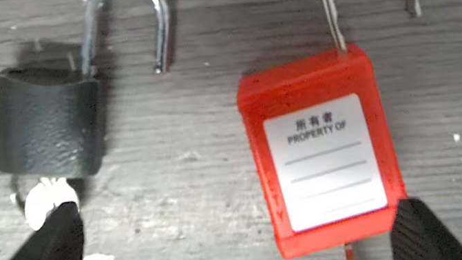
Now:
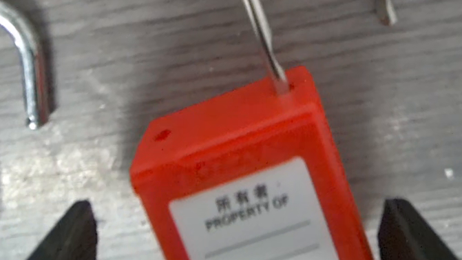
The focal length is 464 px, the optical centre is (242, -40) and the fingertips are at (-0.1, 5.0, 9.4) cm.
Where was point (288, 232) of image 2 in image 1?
[344, 149]
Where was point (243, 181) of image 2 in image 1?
[315, 109]
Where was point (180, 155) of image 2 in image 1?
[274, 87]
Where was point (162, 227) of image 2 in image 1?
[256, 139]
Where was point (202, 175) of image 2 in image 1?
[288, 102]
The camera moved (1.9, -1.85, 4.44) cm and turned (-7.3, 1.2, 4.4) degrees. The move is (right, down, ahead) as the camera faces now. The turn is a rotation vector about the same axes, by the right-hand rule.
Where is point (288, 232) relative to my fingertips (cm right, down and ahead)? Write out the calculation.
Match in image 1: (344, 149)
Lens distortion: small
Corrected for the turn = (344, 149) rotated by (7.3, -1.2, -4.4) degrees = (341, 75)
Parallax in y = 75 − 232 = -157 px
Pixels from centre = 75 − (-40) = 115 px
Depth = (focal length × move down − pixels from centre × move ahead) / parallax = (464 × (-1.85) − 115 × 4.44) / (-157) = (-858.4 − 510.6) / (-157) = -1369 / (-157) = 8.7 cm
Right of the camera ≈ 0.9 cm
Down from the camera ≈ 4.8 cm
From the fingertips = (right, down, depth) − fingertips = (0.9, 4.8, 8.7) − (-0.1, 5.0, 9.4) = (1.0, -0.2, -0.7) cm
Would the fingertips close on that exact spot? yes
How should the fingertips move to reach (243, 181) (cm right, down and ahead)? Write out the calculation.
Match in image 1: (315, 109)
Lens distortion: small
Corrected for the turn = (315, 109) rotated by (7.3, -1.2, -4.4) degrees = (312, 40)
Parallax in y = 40 − 181 = -141 px
Pixels from centre = 40 − (-40) = 80 px
Depth = (focal length × move down − pixels from centre × move ahead) / parallax = (464 × (-1.85) − 80 × 4.44) / (-141) = (-858.4 − 355.2) / (-141) = -1213.6 / (-141) = 8.6 cm
Right of the camera ≈ 0.0 cm
Down from the camera ≈ 3.8 cm
From the fingertips = (right, down, depth) − fingertips = (0.0, 3.8, 8.6) − (-0.1, 5.0, 9.4) = (0.1, -1.2, -0.8) cm
Would the fingertips close on that exact spot? maybe
